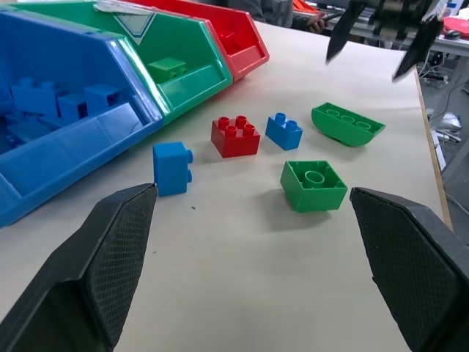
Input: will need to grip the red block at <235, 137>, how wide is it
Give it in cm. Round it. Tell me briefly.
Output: Probably around 4 centimeters.
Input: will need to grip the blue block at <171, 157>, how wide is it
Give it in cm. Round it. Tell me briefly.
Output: Probably around 2 centimeters.
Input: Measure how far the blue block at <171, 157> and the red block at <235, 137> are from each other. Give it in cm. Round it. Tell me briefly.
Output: Close to 7 centimeters.
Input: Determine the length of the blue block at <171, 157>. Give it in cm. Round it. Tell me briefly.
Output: I'd guess 3 centimeters.
